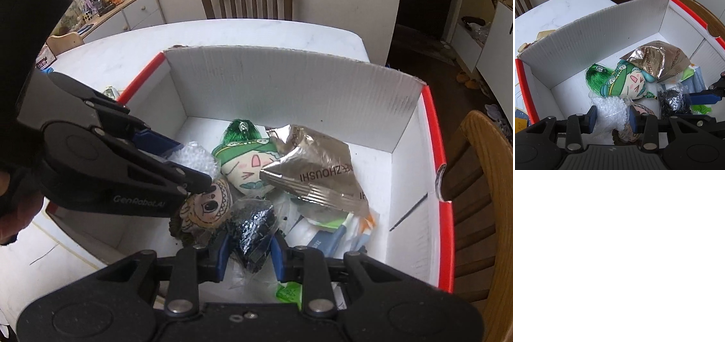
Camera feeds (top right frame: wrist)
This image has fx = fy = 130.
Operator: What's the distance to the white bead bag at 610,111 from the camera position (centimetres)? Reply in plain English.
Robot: The white bead bag at 610,111 has a depth from the camera of 14.9 centimetres.
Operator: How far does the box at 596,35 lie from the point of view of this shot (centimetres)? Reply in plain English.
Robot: From where the picture was taken, the box at 596,35 is about 18.7 centimetres away.
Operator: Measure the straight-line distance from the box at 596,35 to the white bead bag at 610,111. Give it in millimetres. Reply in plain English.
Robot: The distance of the box at 596,35 from the white bead bag at 610,111 is about 117 millimetres.
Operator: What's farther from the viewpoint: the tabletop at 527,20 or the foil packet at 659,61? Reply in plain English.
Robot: Out of the tabletop at 527,20 and the foil packet at 659,61, the one further from the camera is the tabletop.
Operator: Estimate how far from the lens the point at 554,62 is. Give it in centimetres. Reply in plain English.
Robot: Looking through the camera, the point at 554,62 is about 17.6 centimetres away.
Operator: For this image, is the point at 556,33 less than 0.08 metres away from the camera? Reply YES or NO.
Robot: NO
